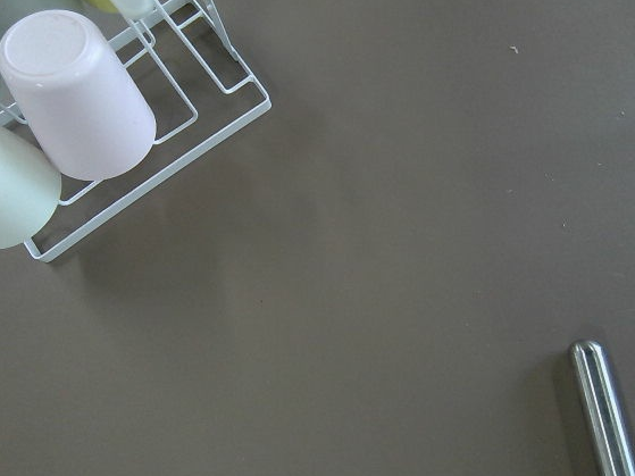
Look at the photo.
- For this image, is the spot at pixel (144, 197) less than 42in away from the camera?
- Yes.
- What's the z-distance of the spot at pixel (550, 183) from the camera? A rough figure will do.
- About 42cm.
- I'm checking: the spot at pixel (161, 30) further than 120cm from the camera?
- No.
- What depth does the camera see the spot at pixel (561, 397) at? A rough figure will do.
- About 38cm.
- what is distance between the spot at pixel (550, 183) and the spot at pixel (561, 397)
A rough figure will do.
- About 16cm.
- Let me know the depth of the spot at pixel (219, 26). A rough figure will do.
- About 44cm.
